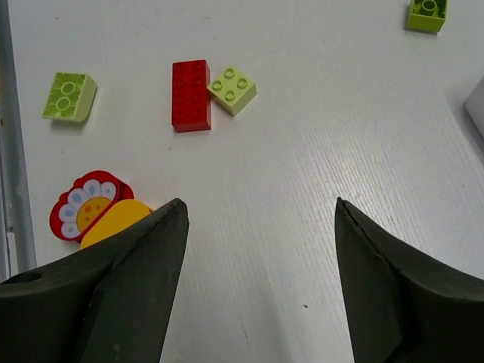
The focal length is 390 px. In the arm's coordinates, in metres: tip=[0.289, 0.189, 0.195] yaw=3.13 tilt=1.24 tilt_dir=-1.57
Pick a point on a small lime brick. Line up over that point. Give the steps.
Small lime brick: at (233, 89)
Going straight down, the gripper lands at: (278, 263)
Error right in the picture ≈ -0.039 m
Error up in the picture ≈ 0.150 m
Picture right, in the arm's axes = (cos(yaw), sin(yaw)) = (cos(3.13), sin(3.13)) = (-1.000, 0.012)
Picture up, in the arm's axes = (-sin(yaw), cos(yaw)) = (-0.012, -1.000)
Move = error right · picture right + error up · picture up = -0.039 · (-1.000, 0.012) + 0.150 · (-0.012, -1.000) = (0.037, -0.150) m
New position = tip + move = (0.289, 0.189) + (0.037, -0.150) = (0.326, 0.039) m
Length of the move = √(0.037² + (-0.150)²) = 0.154 m
Lined up before moving (within 0.02 m)? 0.154 ≥ 0.02, so no
